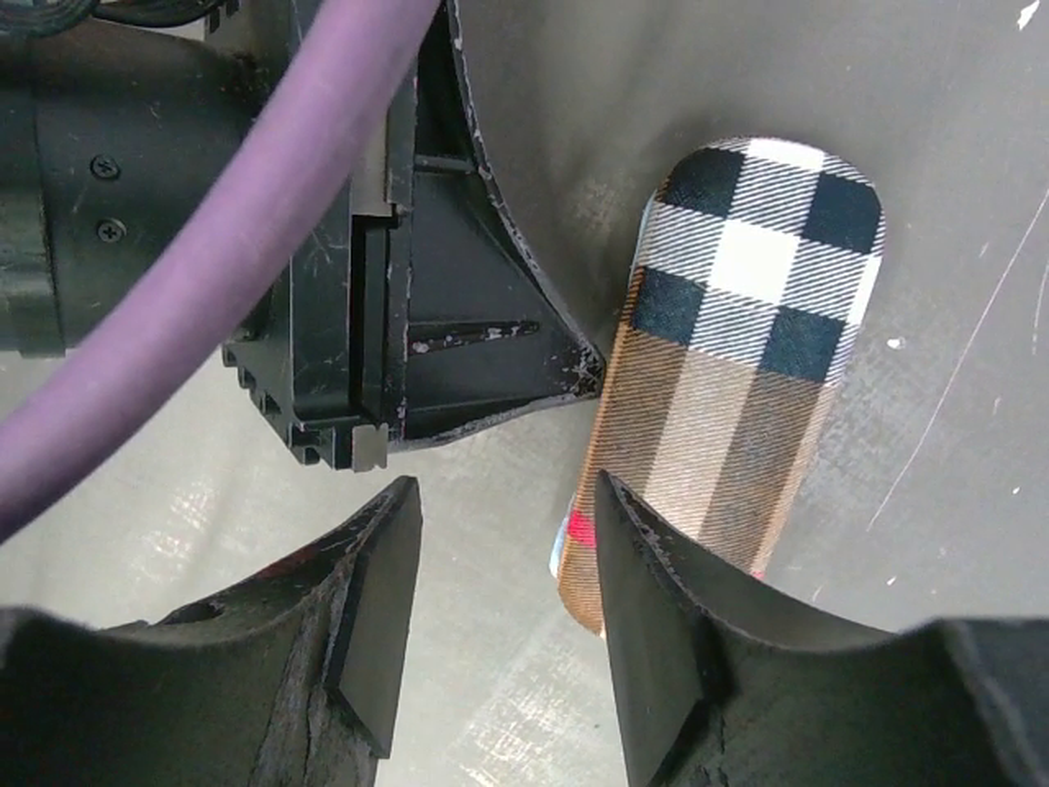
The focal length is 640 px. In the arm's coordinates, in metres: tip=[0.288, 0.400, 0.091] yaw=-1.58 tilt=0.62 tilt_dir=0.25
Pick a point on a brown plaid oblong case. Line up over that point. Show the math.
Brown plaid oblong case: at (762, 230)
Spot straight below the gripper: (549, 399)
Error right in the image ≈ 0.058 m
Error up in the image ≈ 0.058 m
Image right, in the arm's axes = (cos(yaw), sin(yaw)) = (cos(-1.58), sin(-1.58)) = (-0.009, -1.000)
Image up, in the arm's axes = (-sin(yaw), cos(yaw)) = (1.000, -0.009)
Move = error right × image right + error up × image up = 0.058 × (-0.009, -1.000) + 0.058 × (1.000, -0.009) = (0.057, -0.059) m
Goal = tip + move = (0.288, 0.400) + (0.057, -0.059) = (0.345, 0.341) m
Length of the move = √(0.057² + (-0.059)²) = 0.082 m
Lined up already (within 0.02 m)? 0.082 ≥ 0.02, so no
